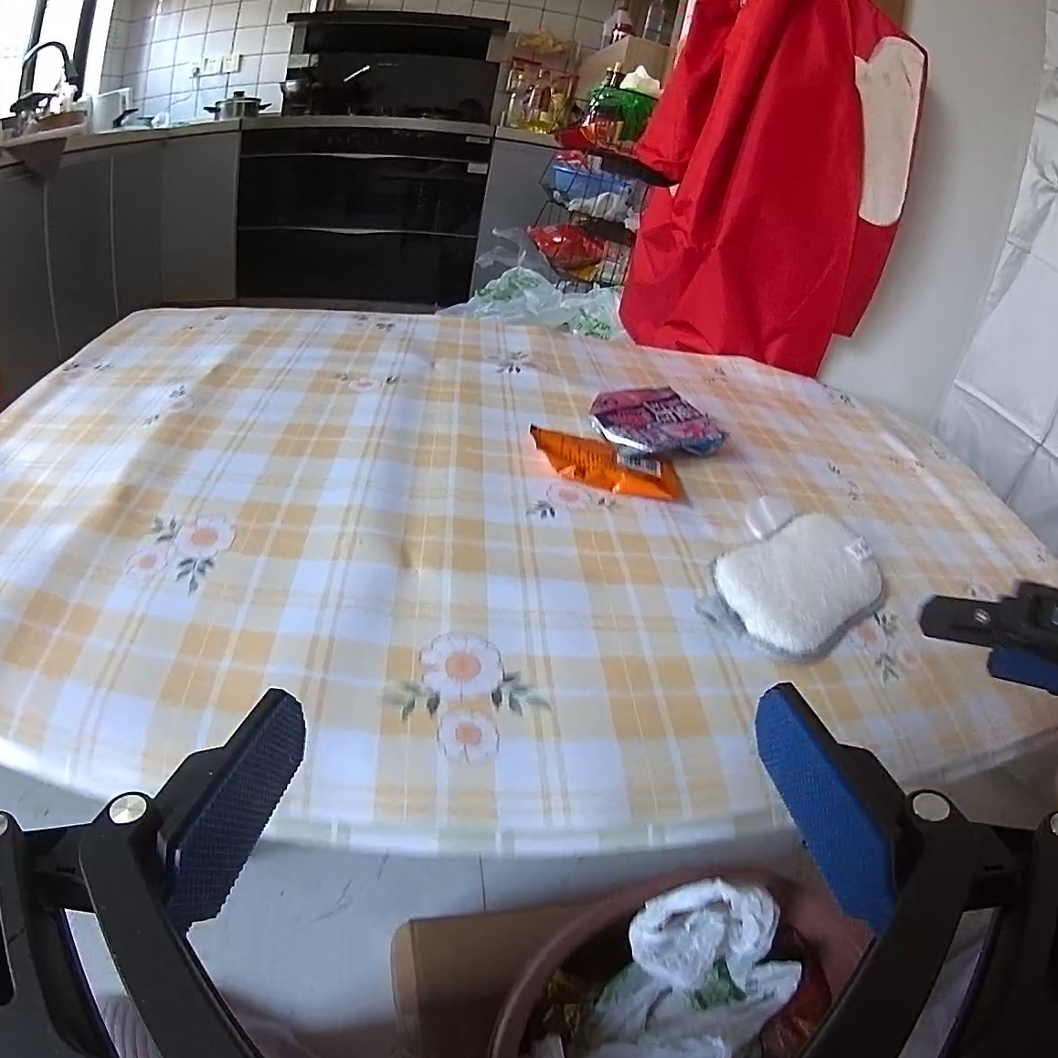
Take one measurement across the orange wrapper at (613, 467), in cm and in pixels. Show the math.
Actual size: about 11.1 cm
Edge pixels: (538, 446), (681, 487)
Size in the image = sqrt((681 - 538)^2 + (487 - 446)^2) = 149 px
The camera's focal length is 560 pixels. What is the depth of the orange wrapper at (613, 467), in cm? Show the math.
Distance = focal length * actual size / size in the image = 560 * 11.1 / 149 = 41.7 cm
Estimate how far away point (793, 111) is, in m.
0.48
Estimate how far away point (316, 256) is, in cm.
176.2
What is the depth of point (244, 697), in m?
0.22
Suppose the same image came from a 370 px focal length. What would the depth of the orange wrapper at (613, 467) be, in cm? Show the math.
Distance = focal length * actual size / size in the image = 370 * 11.1 / 149 = 27.6 cm
